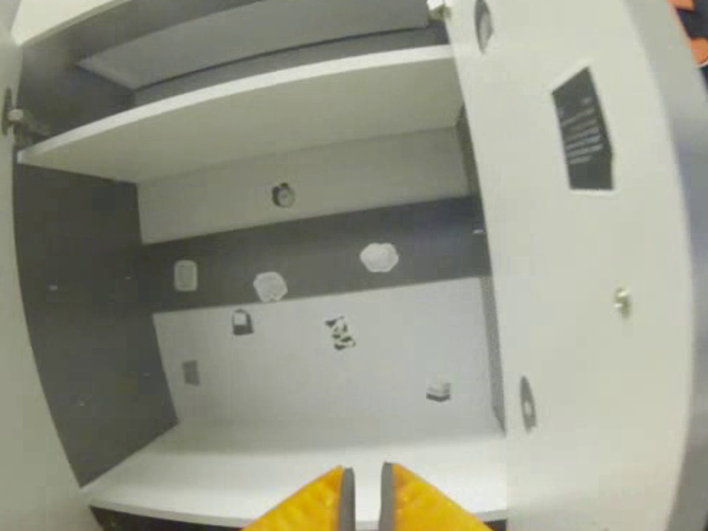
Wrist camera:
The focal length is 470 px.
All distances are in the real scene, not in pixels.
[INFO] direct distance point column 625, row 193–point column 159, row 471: 57.4 cm
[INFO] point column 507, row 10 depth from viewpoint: 17.4 cm
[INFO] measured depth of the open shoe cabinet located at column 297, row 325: 63.8 cm
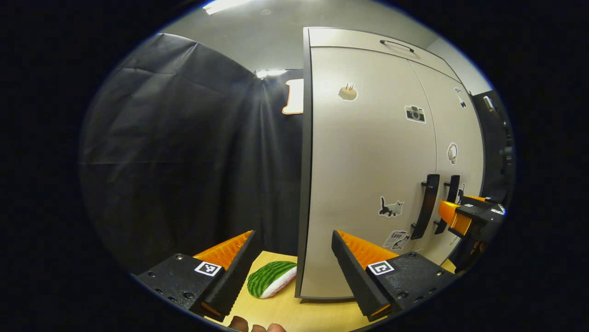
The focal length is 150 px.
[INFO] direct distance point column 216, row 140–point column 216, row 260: 69.1 cm
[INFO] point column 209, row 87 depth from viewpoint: 51.4 cm
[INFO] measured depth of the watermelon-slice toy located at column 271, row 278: 39.8 cm
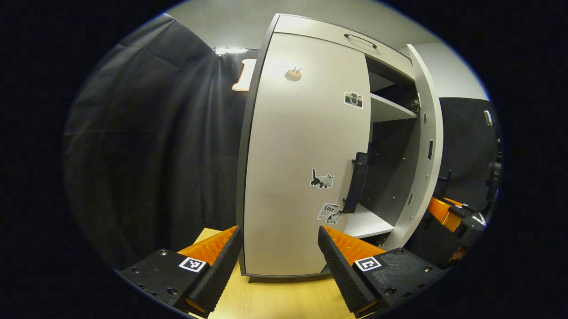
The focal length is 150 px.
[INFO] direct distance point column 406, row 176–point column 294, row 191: 41.9 cm
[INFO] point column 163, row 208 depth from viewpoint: 56.3 cm
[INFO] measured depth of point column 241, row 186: 27.7 cm
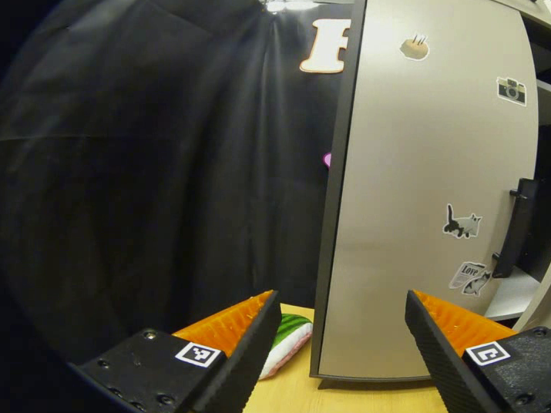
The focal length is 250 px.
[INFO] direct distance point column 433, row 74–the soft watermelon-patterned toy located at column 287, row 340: 64.6 cm
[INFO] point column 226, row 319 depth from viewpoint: 11.2 cm
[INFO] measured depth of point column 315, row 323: 33.5 cm
